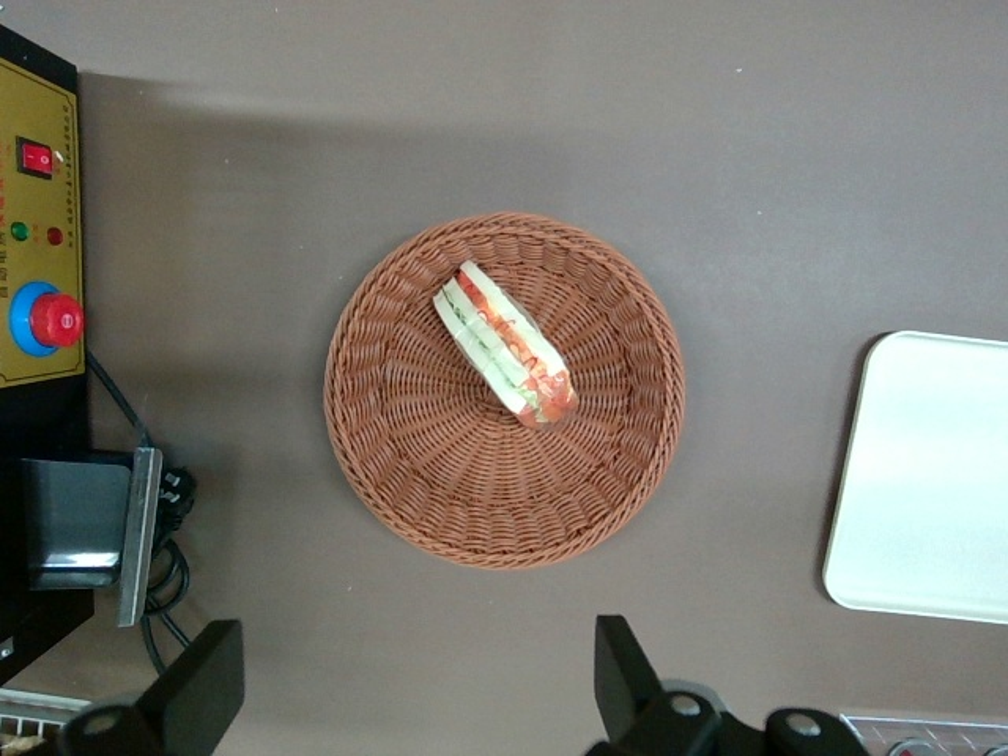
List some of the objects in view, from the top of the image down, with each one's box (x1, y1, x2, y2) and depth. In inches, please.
yellow control box: [0, 60, 85, 389], 18.6 in
brown wicker basket: [324, 214, 684, 569], 21.4 in
wrapped sandwich: [433, 261, 578, 428], 17.8 in
white tray: [824, 331, 1008, 624], 22.6 in

